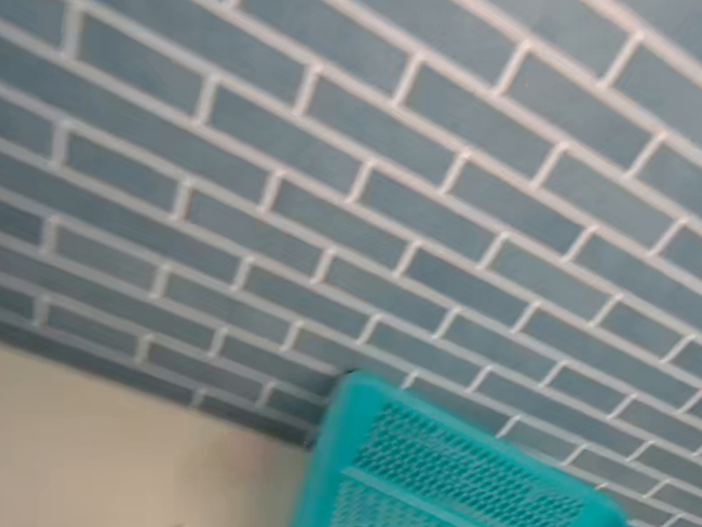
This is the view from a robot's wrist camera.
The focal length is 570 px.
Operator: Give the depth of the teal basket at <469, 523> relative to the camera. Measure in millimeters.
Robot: 621 millimeters
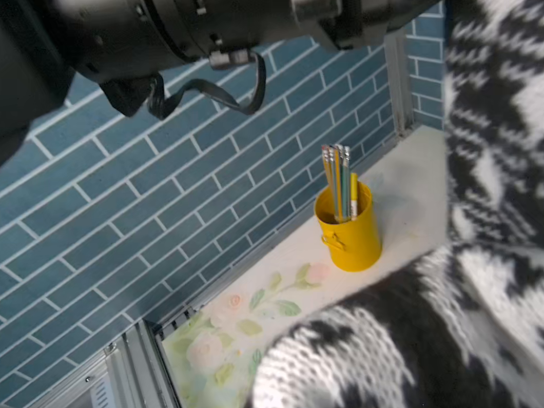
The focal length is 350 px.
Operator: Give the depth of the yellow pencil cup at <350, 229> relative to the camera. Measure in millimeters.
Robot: 545 millimeters
